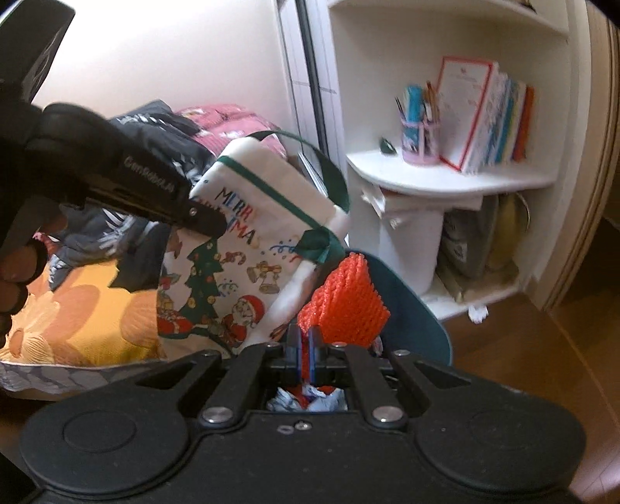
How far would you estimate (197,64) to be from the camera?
4.222ft

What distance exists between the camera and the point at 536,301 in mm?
721

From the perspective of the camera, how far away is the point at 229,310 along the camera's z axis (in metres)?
0.214

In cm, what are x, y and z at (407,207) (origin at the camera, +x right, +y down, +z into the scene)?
(23.0, -12.8, 61.4)

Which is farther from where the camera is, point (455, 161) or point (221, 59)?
point (221, 59)

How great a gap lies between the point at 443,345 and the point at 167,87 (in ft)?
5.982

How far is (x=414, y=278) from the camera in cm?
80.1

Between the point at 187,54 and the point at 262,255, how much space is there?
170.0 cm

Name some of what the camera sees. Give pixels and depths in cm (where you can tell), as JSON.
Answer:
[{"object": "red foam net", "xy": [344, 306]}, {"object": "bag", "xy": [240, 267], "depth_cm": 20.9}, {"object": "teal bin", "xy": [410, 310], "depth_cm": 30.6}]

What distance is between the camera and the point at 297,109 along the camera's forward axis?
57.60 inches

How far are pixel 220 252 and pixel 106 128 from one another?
0.419 ft

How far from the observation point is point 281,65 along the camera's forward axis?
54.71 inches

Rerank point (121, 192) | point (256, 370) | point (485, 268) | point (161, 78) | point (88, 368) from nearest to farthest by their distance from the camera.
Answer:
point (256, 370)
point (121, 192)
point (88, 368)
point (485, 268)
point (161, 78)

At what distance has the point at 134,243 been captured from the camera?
524 mm

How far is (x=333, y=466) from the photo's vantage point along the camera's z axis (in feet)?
0.140

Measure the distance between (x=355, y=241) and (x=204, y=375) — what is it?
841mm

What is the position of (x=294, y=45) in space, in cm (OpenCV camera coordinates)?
(-5.0, -100.0, 104.1)

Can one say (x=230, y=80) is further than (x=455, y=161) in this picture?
Yes
